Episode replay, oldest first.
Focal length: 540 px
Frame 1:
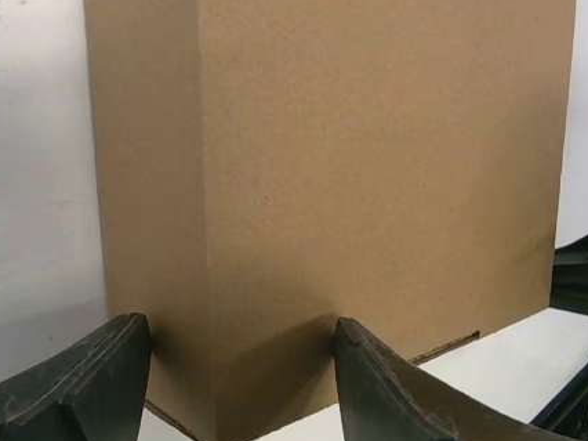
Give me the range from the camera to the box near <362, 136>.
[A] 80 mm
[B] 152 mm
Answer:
[B]
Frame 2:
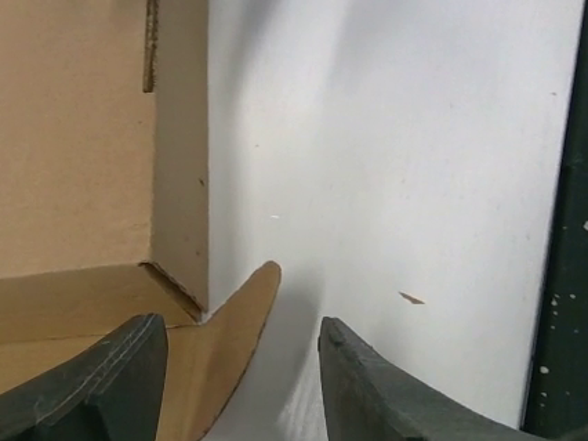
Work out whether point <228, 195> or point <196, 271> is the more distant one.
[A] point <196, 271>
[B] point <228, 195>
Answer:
[B]
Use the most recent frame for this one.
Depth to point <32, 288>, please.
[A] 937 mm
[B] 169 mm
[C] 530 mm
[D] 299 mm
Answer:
[B]
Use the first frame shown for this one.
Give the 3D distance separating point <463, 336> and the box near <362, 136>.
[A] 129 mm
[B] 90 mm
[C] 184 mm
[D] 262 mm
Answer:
[B]
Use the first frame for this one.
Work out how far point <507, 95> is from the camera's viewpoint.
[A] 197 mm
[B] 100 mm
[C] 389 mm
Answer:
[A]
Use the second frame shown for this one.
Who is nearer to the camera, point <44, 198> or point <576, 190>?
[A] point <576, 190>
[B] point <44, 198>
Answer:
[B]
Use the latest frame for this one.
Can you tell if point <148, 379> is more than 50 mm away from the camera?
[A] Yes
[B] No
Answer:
[A]
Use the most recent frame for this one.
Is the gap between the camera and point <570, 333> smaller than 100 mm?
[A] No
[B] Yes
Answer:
[A]
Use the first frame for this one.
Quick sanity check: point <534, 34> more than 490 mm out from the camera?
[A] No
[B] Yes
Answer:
[A]
